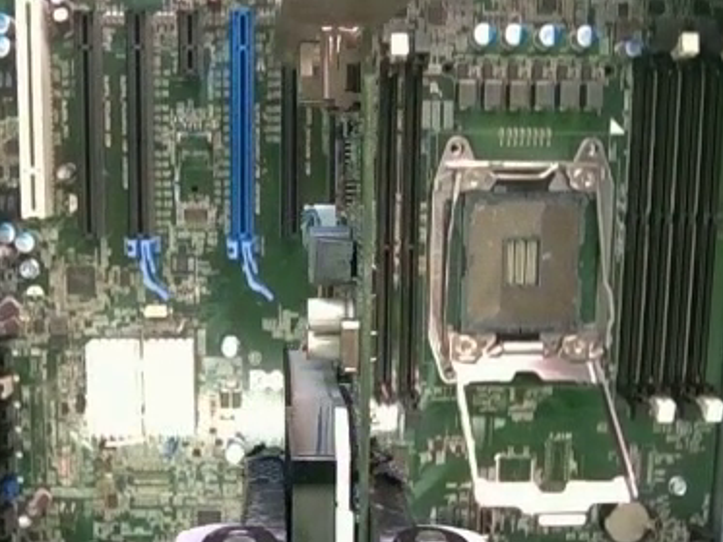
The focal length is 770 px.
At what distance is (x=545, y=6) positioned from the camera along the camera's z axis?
12.28 inches

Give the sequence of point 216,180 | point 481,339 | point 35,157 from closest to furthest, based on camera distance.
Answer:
point 35,157 → point 216,180 → point 481,339

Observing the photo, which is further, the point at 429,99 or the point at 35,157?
the point at 429,99

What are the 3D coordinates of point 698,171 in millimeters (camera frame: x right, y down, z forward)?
(139, -42, 330)

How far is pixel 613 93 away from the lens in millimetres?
321

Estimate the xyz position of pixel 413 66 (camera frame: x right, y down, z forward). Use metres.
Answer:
(0.020, -0.080, 0.300)

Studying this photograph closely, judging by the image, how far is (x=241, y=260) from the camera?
1.011 ft

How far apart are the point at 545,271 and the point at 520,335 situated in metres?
0.029

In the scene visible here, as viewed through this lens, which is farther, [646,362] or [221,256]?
[646,362]

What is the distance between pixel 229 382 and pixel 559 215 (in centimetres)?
15.3

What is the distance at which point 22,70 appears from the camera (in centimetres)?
27.6

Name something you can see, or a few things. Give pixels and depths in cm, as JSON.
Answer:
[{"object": "CPU socket", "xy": [522, 256], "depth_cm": 32.5}, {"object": "gpu", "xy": [322, 517], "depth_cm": 12.9}, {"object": "motherboard", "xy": [167, 256], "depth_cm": 30.7}]

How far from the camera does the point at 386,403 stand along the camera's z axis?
31.9 centimetres

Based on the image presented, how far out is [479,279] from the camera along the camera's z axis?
0.323m

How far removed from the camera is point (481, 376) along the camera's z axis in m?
0.318

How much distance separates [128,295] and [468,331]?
14.1 cm

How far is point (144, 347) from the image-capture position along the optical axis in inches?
12.07

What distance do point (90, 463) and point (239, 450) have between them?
0.064 m
